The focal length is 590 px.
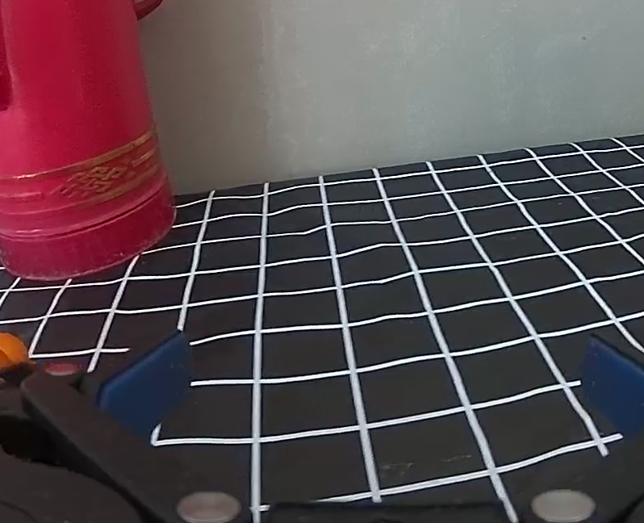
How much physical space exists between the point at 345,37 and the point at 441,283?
241mm

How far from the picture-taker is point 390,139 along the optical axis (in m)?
0.508

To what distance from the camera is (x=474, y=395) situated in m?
0.253

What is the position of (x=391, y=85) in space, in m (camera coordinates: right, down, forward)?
(0.058, -0.147, 0.488)

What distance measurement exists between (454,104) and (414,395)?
0.317 m

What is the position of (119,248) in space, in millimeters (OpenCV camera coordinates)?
(-139, -7, 397)

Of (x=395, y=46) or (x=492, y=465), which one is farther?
(x=395, y=46)

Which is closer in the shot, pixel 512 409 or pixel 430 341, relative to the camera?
pixel 512 409

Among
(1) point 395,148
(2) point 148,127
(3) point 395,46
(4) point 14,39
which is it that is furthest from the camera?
(1) point 395,148

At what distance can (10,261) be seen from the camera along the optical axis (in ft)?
1.296

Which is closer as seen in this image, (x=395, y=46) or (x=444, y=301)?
(x=444, y=301)

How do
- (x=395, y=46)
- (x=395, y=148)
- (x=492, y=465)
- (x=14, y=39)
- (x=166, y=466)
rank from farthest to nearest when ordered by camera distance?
(x=395, y=148) > (x=395, y=46) > (x=14, y=39) > (x=492, y=465) > (x=166, y=466)

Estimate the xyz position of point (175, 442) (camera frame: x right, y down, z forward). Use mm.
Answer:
(-64, 78, 246)

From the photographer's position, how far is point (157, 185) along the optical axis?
426 mm

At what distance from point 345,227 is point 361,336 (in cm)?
12.5

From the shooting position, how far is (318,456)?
23.4cm

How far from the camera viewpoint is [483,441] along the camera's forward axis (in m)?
0.228

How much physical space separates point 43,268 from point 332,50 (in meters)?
0.283

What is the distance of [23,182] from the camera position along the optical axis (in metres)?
0.361

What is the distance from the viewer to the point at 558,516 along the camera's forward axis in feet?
0.181

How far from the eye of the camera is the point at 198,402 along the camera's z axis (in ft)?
0.883

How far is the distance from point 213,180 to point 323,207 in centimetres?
12.0

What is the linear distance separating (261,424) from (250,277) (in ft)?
0.422
